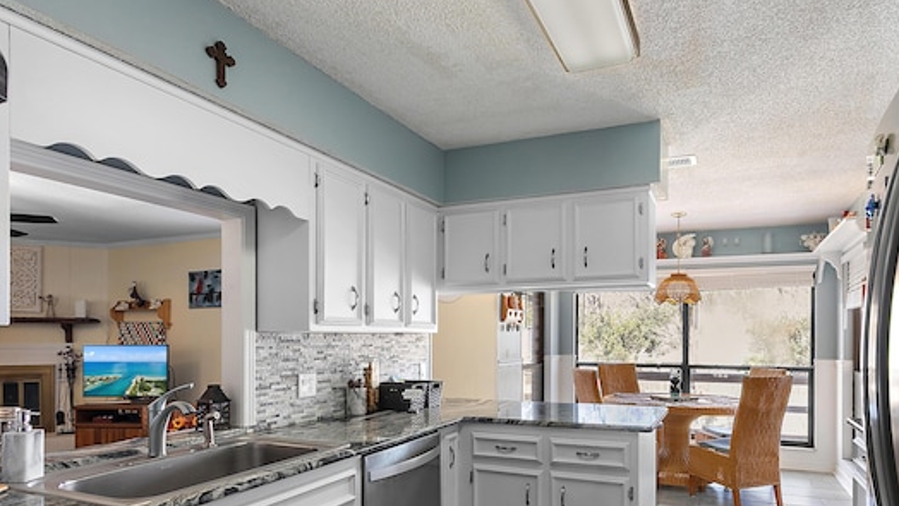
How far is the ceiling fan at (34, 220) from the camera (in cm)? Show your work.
Opposite edges: (10, 222), (58, 222)
True size ≈ 33.4 cm
Apparent size = 58 - 10 = 48 px
Focal length ≈ 580 px
Distance from the camera = focal length · true size / apparent size = 580 · 33.4 / 48 = 403.6 cm
